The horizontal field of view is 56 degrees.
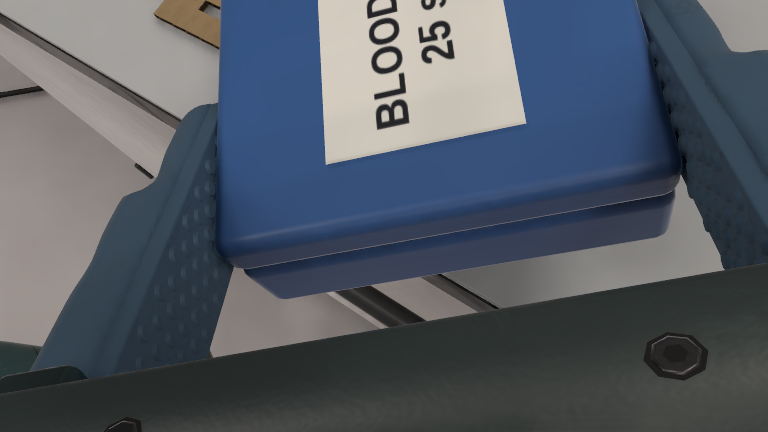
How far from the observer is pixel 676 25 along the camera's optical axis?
12.2 centimetres

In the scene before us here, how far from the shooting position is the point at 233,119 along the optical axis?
140 millimetres

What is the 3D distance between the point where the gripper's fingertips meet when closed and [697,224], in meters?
0.09

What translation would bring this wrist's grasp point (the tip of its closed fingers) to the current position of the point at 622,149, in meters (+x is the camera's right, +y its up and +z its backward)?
(0.029, -0.015, 0.034)

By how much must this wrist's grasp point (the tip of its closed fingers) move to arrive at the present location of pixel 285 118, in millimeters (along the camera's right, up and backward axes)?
(-28, -7, 13)

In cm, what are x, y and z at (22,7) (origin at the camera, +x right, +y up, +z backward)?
(-15.2, 8.7, -30.3)

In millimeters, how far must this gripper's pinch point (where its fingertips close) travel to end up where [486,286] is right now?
72

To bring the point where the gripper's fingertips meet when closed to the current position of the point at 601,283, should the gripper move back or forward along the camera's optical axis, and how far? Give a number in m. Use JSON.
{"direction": "forward", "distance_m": 0.044}

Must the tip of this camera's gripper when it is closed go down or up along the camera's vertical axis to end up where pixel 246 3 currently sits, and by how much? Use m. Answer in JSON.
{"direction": "up", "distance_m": 0.019}

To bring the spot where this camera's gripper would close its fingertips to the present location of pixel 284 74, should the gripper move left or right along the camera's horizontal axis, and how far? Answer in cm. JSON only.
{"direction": "left", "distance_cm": 2.9}

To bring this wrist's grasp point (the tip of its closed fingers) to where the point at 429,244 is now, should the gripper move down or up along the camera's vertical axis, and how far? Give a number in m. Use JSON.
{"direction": "down", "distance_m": 0.031}

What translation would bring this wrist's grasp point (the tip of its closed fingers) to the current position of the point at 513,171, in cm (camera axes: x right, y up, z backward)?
(1.2, -1.8, 3.0)

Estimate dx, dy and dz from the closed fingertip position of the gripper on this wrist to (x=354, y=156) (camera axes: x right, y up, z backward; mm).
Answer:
(-15, -15, 21)

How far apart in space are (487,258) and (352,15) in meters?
0.06

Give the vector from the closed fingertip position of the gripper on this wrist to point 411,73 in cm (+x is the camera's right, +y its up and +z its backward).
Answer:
(-0.4, 0.1, 1.8)

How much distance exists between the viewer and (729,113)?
100mm

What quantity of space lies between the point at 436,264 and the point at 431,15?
0.157ft

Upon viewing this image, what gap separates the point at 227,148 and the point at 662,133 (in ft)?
0.26

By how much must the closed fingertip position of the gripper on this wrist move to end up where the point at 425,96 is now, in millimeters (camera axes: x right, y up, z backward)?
(-2, -4, 20)

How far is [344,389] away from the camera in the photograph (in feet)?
0.21
